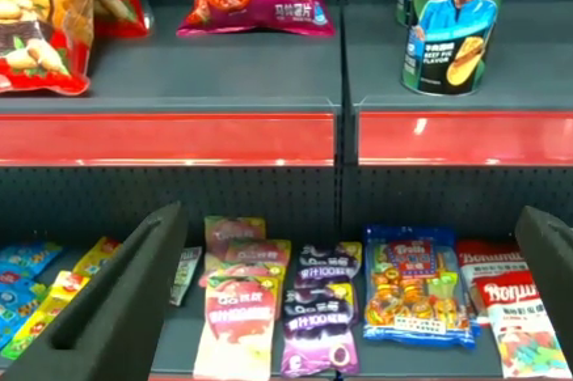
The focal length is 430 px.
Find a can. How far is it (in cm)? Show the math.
Pixel: (451, 20)
Edges: (408, 38), (487, 48)
Size in pixels = √((487 − 408)² + (48 − 38)²) = 80 px
Physical size ≈ 6.0 cm
Distance from the camera = focal length × physical size / size in pixels = 430 × 6.0 / 80 = 32.2 cm
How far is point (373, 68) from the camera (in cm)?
38.2
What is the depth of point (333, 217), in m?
0.776
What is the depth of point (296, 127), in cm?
32.2
